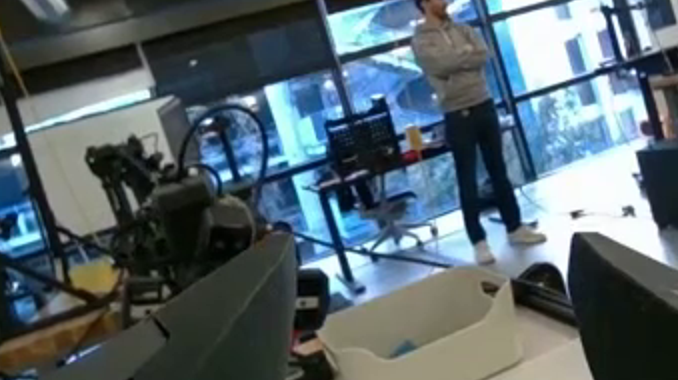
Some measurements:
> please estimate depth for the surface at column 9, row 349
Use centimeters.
169.4 centimeters
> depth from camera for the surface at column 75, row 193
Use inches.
177.2 inches
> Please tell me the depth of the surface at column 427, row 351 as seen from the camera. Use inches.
24.3 inches
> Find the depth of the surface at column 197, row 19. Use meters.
4.765 meters
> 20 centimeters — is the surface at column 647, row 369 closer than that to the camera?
Yes
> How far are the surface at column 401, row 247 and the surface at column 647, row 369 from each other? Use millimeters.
4672 millimeters
